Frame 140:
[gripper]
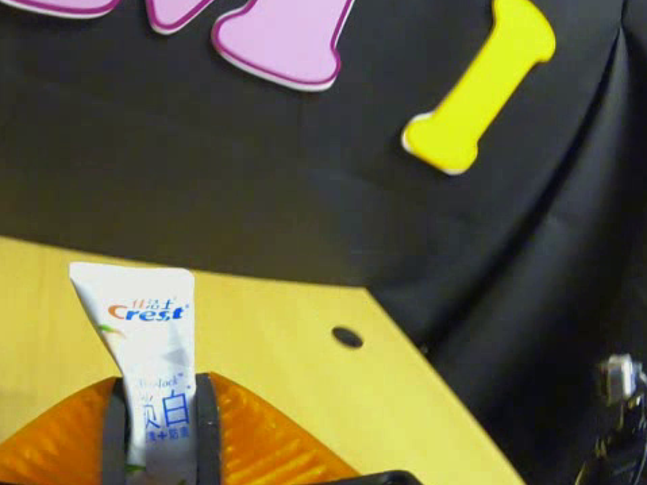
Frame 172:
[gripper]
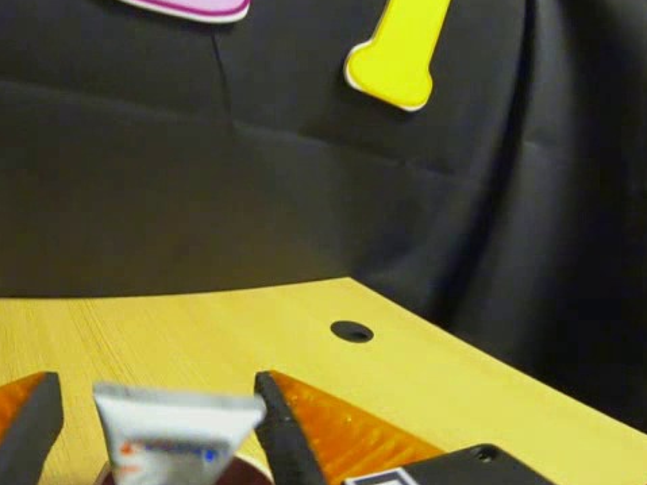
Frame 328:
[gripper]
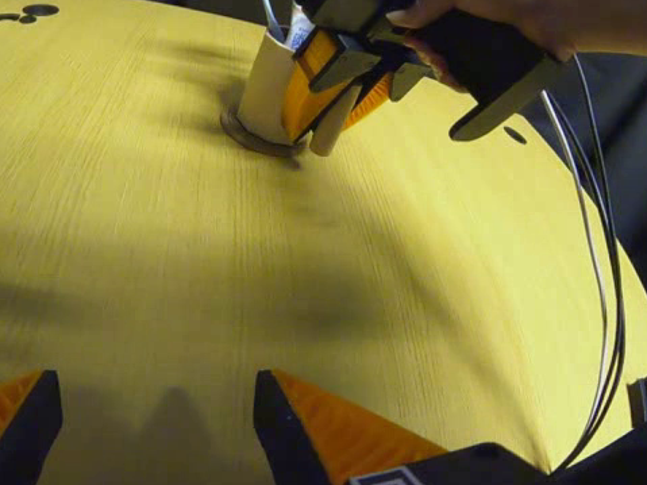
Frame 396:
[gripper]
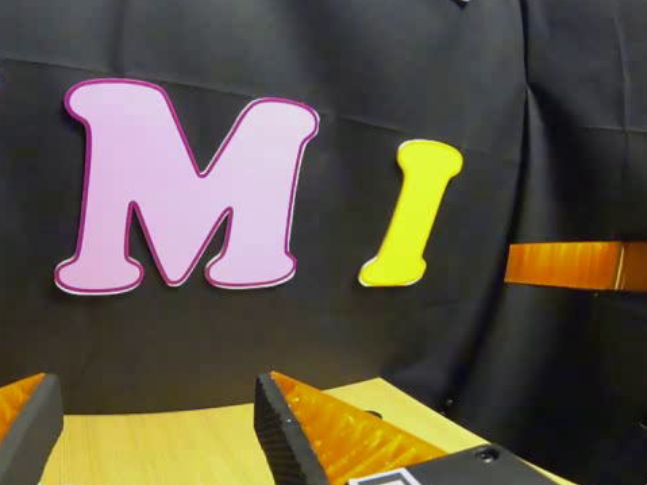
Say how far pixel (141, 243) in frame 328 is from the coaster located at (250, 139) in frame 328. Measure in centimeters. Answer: 17.6
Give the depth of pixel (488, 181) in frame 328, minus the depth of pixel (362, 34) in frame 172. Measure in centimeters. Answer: 15.4
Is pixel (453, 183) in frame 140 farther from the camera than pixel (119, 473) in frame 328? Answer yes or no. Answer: Yes.
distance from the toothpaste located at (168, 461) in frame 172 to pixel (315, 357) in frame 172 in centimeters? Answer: 31.8
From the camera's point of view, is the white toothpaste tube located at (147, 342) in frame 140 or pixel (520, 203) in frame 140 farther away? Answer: pixel (520, 203) in frame 140
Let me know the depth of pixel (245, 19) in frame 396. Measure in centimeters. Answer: 51.6
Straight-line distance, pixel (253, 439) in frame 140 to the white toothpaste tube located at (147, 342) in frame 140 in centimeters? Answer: 5.0
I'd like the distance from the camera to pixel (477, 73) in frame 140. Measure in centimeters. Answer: 51.4
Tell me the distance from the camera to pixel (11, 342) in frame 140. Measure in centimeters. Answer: 31.3
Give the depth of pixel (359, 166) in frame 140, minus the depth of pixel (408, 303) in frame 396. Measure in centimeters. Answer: -31.2
